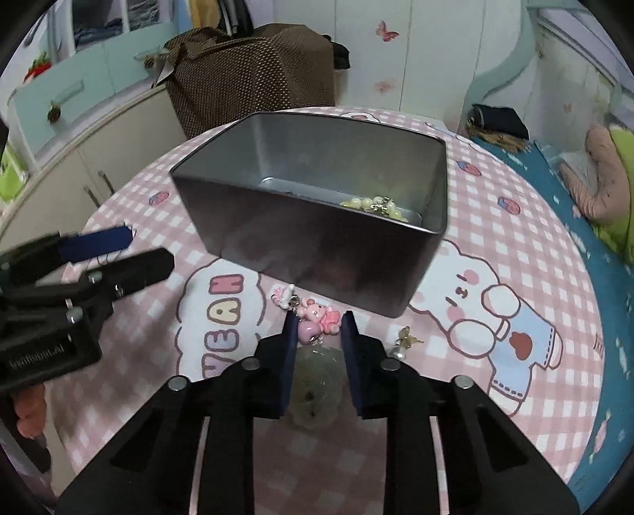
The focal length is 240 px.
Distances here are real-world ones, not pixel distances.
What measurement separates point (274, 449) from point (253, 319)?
0.073 m

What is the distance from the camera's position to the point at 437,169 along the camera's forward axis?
0.132 metres

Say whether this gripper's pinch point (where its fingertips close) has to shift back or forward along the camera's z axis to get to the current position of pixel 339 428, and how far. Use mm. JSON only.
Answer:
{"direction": "back", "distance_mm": 35}

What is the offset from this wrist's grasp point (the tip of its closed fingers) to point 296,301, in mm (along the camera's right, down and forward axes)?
(-12, -12, 7)

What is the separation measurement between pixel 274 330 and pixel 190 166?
11.0 cm

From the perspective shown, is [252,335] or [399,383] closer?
[399,383]

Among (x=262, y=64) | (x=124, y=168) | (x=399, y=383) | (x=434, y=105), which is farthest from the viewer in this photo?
(x=434, y=105)

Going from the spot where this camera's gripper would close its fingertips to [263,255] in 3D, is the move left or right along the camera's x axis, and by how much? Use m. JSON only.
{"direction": "left", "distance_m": 0.030}

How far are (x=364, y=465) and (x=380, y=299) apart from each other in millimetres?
85

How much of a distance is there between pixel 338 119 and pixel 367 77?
1329 millimetres

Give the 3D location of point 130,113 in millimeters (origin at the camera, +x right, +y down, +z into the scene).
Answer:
(-611, -471, 517)

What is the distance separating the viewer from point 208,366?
0.115 meters

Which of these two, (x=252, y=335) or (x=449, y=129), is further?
(x=449, y=129)

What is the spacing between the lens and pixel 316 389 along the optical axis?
0.337ft

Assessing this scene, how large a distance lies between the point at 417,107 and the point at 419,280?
1455mm

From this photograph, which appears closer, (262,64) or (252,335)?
(252,335)

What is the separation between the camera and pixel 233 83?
602 millimetres

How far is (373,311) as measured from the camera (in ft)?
0.432

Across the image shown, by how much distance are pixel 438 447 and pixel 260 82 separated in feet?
2.639

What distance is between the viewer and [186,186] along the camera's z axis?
114mm

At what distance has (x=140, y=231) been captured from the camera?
0.606 feet

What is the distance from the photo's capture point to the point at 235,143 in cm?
15.9

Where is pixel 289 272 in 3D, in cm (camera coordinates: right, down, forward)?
(-1.5, 0.8, 13.6)

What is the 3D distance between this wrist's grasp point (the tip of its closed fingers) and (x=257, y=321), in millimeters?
34

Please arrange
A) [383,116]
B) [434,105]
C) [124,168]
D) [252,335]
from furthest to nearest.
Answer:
[434,105], [124,168], [383,116], [252,335]

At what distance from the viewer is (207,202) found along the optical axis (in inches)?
4.57

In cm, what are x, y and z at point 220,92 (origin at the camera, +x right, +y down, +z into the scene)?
(-32.5, -55.7, 64.2)
